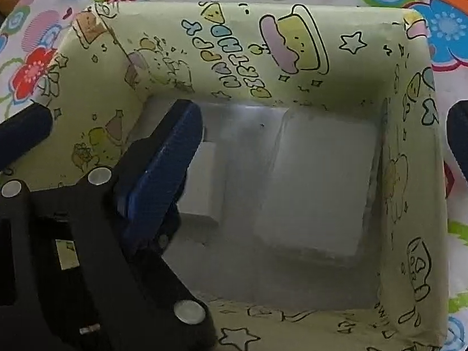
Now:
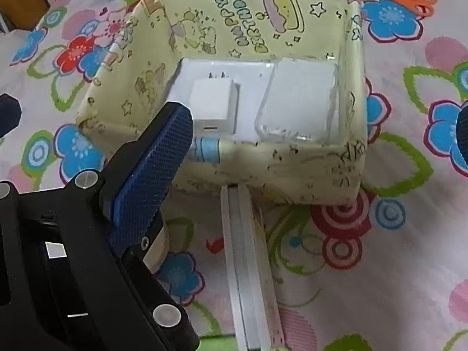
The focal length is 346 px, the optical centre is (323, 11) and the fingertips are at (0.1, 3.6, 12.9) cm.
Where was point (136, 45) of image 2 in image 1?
[68, 96]
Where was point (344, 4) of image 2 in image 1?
[399, 36]
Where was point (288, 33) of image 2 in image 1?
[303, 75]
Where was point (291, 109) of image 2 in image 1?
[309, 202]
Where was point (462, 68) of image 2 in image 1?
out of view
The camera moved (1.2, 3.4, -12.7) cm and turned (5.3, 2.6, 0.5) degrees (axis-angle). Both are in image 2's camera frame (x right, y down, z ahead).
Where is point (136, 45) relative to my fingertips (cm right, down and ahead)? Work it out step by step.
Same point in image 1: (68, 96)
Lens distortion: too large to triangulate
Depth ≈ 26.7 cm
Right of the camera ≈ -16.2 cm
Down from the camera ≈ 2.9 cm
Offset = (right, down, depth) − fingertips = (-16.2, 2.9, 26.7) − (0.1, 3.6, 12.9) = (-16.3, -0.7, 13.8) cm
Between the fingers? no
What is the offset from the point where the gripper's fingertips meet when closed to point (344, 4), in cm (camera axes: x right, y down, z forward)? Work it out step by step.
Same point in image 1: (399, 36)
Lens distortion: small
Without the rotation = (399, 36) rotated by (-5.3, -2.6, -0.5) degrees = (384, 68)
Parallax in y = 68 − 4 = 64 px
Pixels from centre = 68 − 11 = 57 px
Depth = (focal length × move down − pixels from centre × move ahead) ÷ parallax = (346 × 3.4 − 57 × (-12.7)) ÷ 64 = (1176.4 − (-723.9)) ÷ 64 = 1900.3 ÷ 64 = 29.7 cm
Right of the camera = (x − centre x) × depth ÷ focal length = (344 − 323) × 29.7 ÷ 346 = 1.8 cm
Down from the camera = (y − centre y) × depth ÷ focal length = (4 − 11) × 29.7 ÷ 346 = -0.6 cm
Offset = (right, down, depth) − fingertips = (1.8, -0.6, 29.7) − (0.1, 3.6, 12.9) = (1.7, -4.2, 16.8) cm
Between the fingers? no
